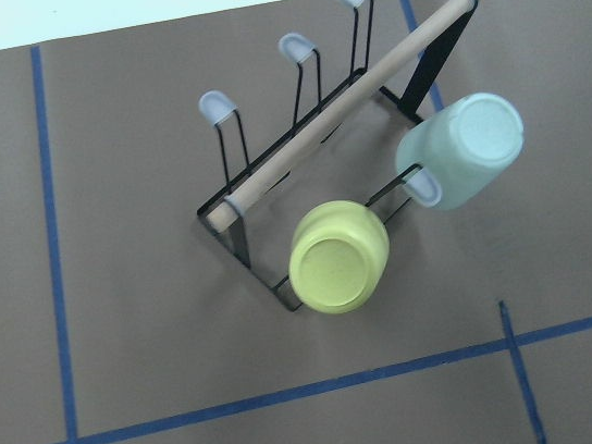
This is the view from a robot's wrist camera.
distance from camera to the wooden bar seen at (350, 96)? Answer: 33.5 centimetres
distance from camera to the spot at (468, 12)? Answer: 37.1 centimetres
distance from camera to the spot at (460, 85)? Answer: 55.0 centimetres
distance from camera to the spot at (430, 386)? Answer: 46.4 centimetres
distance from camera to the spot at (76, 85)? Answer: 52.1 centimetres
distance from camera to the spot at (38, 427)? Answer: 43.2 centimetres
